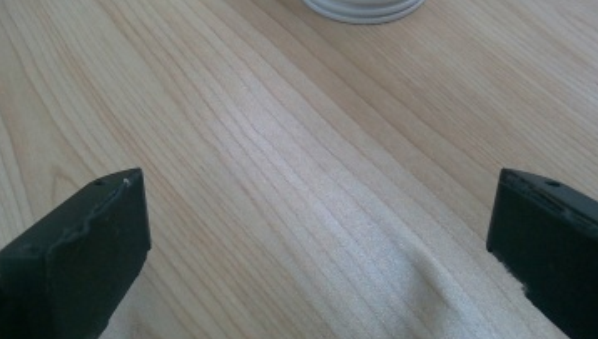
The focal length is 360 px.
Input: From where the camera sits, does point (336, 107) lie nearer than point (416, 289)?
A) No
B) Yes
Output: A
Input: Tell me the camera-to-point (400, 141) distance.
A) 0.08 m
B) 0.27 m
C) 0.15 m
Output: C
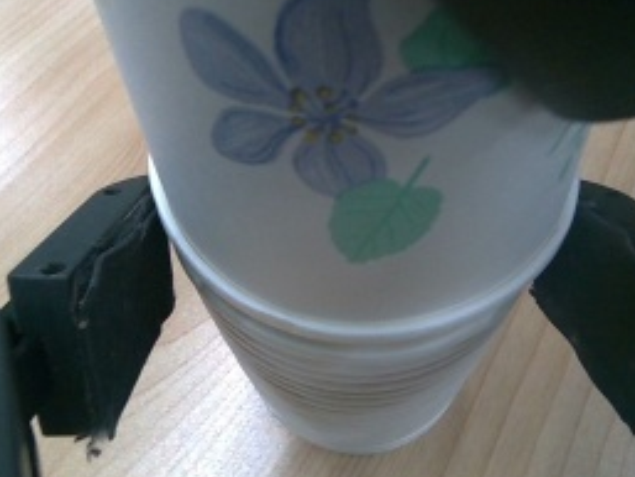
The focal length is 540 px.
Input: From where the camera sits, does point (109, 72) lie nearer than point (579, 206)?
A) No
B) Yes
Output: A
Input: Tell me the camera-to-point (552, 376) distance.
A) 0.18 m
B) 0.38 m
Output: A
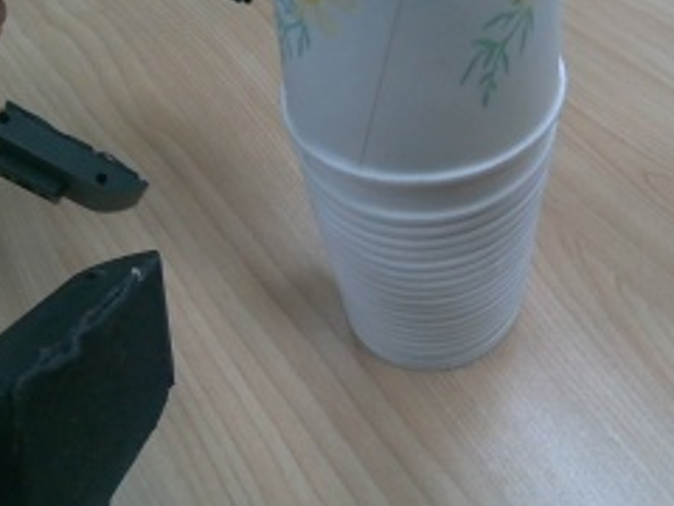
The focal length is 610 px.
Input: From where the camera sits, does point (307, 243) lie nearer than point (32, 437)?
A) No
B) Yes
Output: A
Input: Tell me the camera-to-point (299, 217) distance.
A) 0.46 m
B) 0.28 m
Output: B
